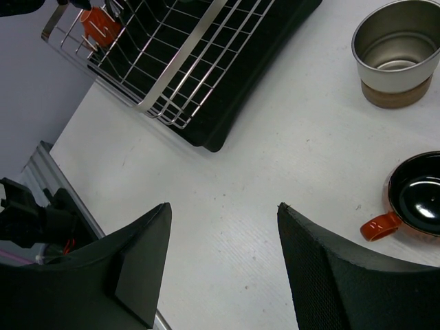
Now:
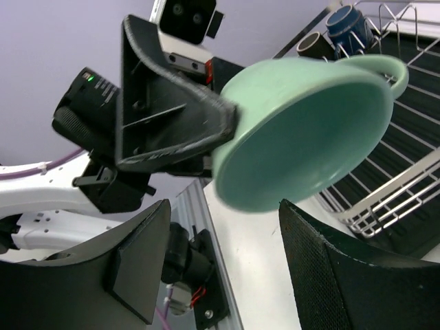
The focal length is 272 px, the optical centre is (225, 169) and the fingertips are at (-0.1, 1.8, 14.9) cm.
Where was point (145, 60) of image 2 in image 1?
out of view
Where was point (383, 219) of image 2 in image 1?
[185, 107]
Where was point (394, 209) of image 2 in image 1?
[191, 96]
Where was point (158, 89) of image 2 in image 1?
out of view
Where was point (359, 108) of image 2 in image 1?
out of view
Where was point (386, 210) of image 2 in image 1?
[184, 98]
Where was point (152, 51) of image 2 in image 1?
out of view
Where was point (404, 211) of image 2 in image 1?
[202, 98]
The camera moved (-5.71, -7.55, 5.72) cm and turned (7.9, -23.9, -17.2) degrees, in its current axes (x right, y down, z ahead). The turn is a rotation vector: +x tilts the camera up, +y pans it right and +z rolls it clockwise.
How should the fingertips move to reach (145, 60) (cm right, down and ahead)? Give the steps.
In image 1: out of view, so can't triangulate
Depth by eye ~ 15.4 cm
Right of the camera = (x - centre x) * depth / focal length = (145 - 225) * 15.4 / 272 = -4.5 cm
Down from the camera = (y - centre y) * depth / focal length = (60 - 169) * 15.4 / 272 = -6.2 cm
Offset = (right, down, depth) - fingertips = (-4.5, -6.2, 15.4) - (-0.1, 1.8, 14.9) = (-4.4, -8.0, 0.5) cm
If I closed now, would that point be between the fingertips? no
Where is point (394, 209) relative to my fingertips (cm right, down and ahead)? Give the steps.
In image 1: (191, 96)
Lens distortion: small
Without the rotation = (191, 96) rotated by (-7.9, 23.9, 17.2) degrees = (323, 143)
Parallax in x = 323 - 394 = -71 px
Pixels from centre = 323 - 225 = 98 px
Depth = (focal length * move right - pixels from centre * move ahead) / parallax = (272 * (-5.71) - 98 * 5.72) / (-71) = (-1553.12 - 560.56) / (-71) = -2113.68 / (-71) = 29.8 cm
Right of the camera ~ 18.9 cm
Down from the camera ~ 4.4 cm
Offset = (right, down, depth) - fingertips = (18.9, 4.4, 29.8) - (-0.1, 1.8, 14.9) = (19.0, 2.6, 14.9) cm
If I closed now, would that point be between the fingertips? no
